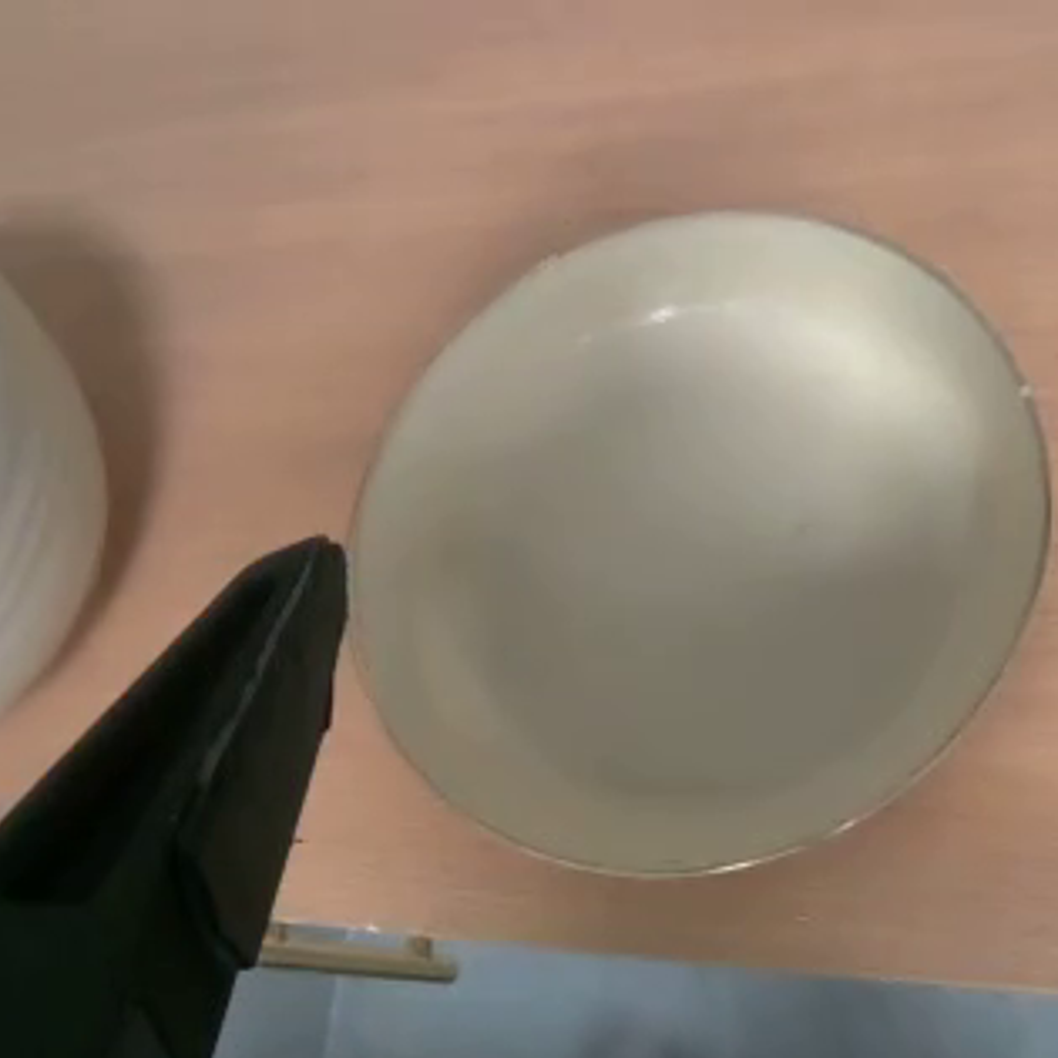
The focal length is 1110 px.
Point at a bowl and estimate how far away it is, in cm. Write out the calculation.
Location: (703, 508)
Opposite edges: (445, 798), (954, 290)
Apparent size = sqrt((954 - 445)^2 + (798 - 290)^2) = 719 px
Real size: about 14.9 cm
Depth = focal length * real size / apparent size = 1110 * 14.9 / 719 = 23.0 cm
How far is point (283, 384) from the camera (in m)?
0.300
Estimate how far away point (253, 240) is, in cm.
32.7
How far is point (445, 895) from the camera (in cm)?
23.0
